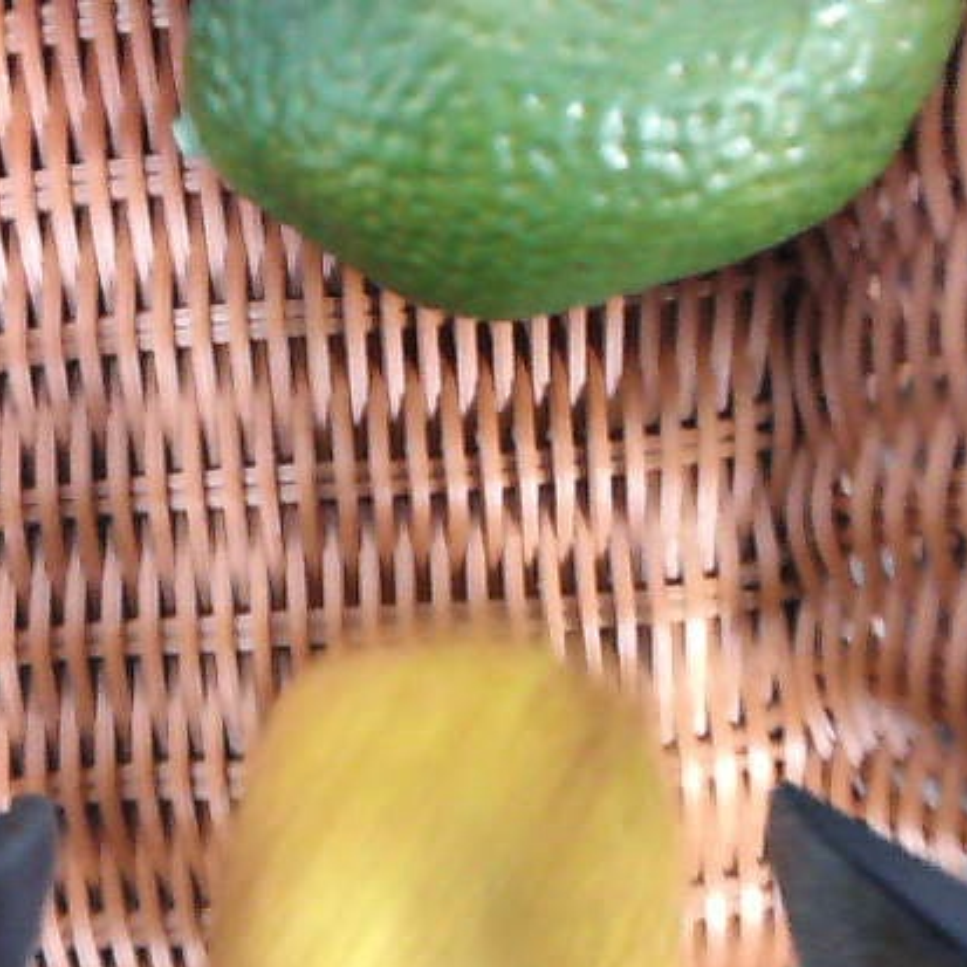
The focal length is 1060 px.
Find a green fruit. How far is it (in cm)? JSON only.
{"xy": [563, 141], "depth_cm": 10.7}
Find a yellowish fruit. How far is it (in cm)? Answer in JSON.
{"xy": [446, 900], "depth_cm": 11.3}
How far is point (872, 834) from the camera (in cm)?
10.6
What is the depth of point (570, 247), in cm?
11.7
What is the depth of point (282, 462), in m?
0.160
